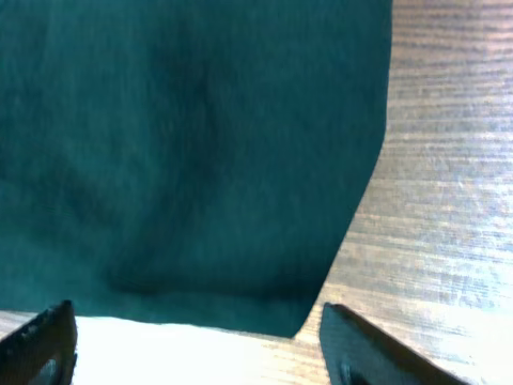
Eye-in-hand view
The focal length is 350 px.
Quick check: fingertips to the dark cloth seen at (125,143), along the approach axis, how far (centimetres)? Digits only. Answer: 9.3
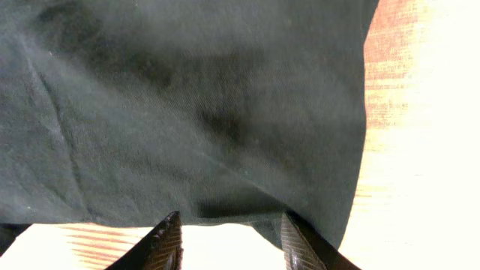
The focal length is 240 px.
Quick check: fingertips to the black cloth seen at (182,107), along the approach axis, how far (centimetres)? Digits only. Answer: 6.8
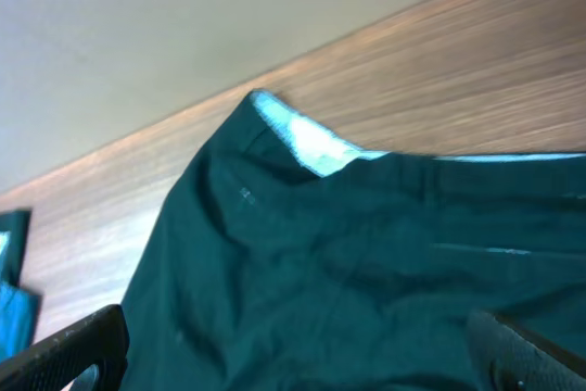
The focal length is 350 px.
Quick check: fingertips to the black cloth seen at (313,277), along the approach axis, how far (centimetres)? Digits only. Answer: 21.6
